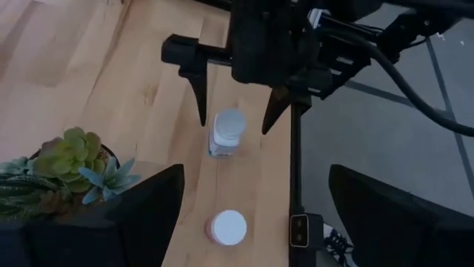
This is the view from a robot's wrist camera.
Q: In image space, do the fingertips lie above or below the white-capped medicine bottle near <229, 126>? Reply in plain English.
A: In the image, the fingertips are below the white-capped medicine bottle near <229, 126>.
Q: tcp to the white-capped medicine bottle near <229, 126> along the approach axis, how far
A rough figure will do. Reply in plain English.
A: About 20 cm along the axis.
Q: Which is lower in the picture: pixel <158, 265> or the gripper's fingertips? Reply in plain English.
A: Pixel <158, 265> is lower in the picture.
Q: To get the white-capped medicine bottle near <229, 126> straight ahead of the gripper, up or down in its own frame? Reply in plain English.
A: Move down.
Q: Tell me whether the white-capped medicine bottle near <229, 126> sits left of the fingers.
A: Yes
